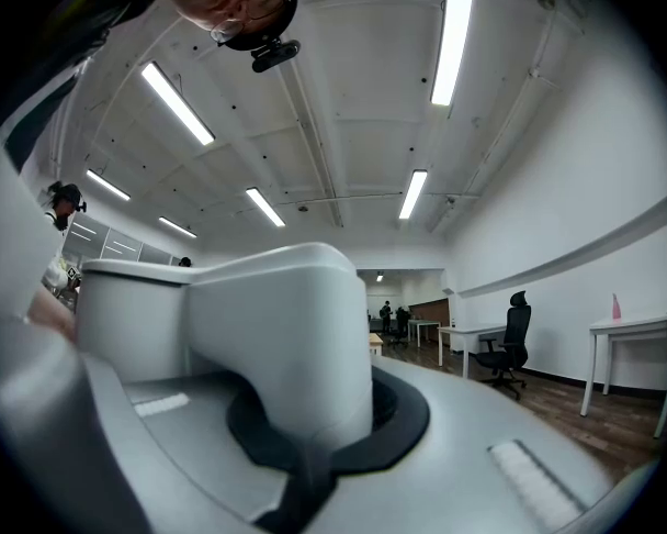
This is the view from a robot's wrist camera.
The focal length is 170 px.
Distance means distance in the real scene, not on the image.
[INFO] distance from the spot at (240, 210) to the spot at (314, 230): 207.7 cm
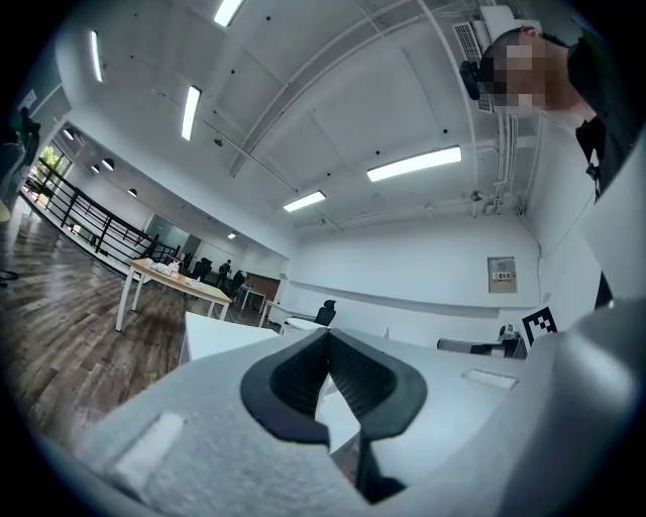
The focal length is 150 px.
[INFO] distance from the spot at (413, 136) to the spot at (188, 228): 656.2 cm
